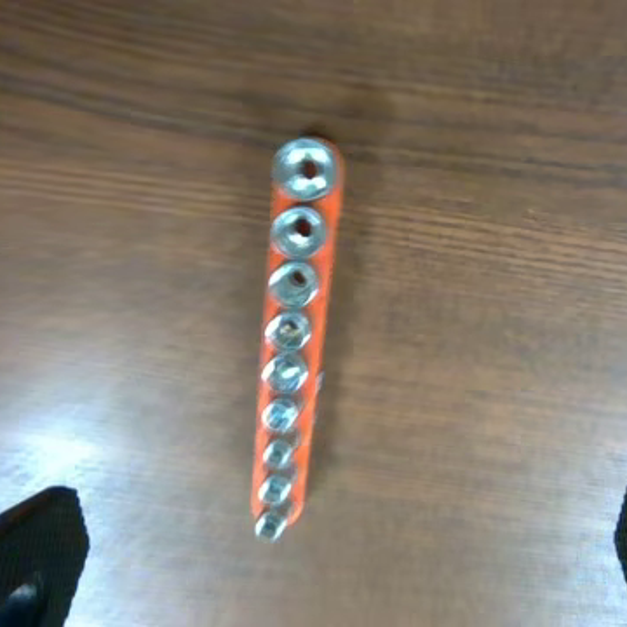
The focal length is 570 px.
Measured from the fingertips, the orange socket rail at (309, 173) is 9 cm away.
